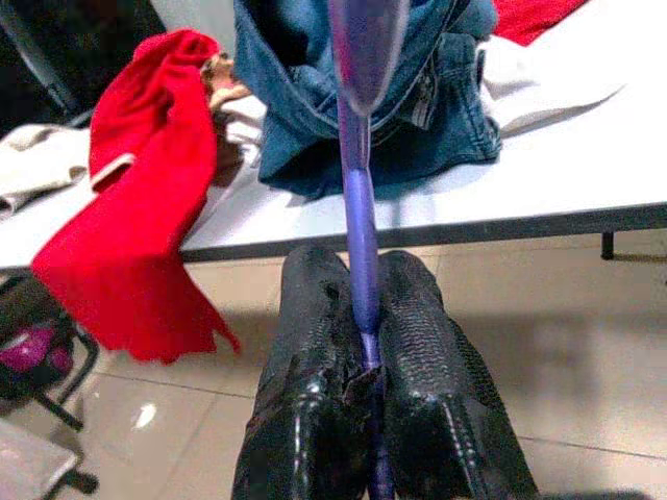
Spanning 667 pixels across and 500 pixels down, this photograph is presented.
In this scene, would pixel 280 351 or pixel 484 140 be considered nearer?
pixel 280 351

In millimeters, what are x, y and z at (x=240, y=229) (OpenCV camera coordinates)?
(-74, -12, 337)

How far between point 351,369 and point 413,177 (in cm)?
25.5

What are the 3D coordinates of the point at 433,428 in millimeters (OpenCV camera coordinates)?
(13, 24, 54)

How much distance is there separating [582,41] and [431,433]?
0.45 m

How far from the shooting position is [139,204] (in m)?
0.40

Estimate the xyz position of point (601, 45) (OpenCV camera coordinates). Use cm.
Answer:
(23.3, -17.3, 36.4)

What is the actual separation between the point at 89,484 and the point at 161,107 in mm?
1062

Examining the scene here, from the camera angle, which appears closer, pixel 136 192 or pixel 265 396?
pixel 265 396

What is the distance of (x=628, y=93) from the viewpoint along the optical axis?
0.29 m

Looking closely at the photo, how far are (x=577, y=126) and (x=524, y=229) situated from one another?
10.3 centimetres

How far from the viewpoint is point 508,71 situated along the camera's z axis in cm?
34.4

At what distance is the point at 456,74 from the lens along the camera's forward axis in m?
0.27

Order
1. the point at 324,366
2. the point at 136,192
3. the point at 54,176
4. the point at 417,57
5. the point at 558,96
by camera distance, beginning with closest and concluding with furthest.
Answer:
the point at 324,366
the point at 417,57
the point at 558,96
the point at 136,192
the point at 54,176

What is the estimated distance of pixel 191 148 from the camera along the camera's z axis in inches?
16.73

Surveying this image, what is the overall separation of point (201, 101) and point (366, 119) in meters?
0.40

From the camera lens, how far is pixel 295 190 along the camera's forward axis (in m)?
0.33

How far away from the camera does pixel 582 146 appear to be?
26.2 cm

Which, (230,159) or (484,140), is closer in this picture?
(484,140)

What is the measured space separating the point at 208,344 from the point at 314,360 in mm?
381

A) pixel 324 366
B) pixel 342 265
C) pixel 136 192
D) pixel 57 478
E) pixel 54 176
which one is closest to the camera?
pixel 324 366

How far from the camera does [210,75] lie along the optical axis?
45.2cm

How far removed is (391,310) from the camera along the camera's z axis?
7.2cm
